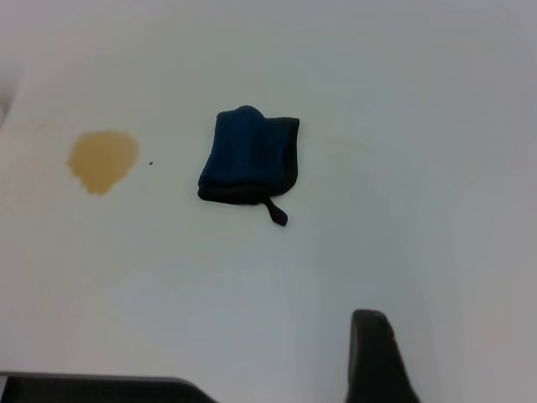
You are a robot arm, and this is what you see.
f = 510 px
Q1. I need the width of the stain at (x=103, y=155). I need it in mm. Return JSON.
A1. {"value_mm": 79}

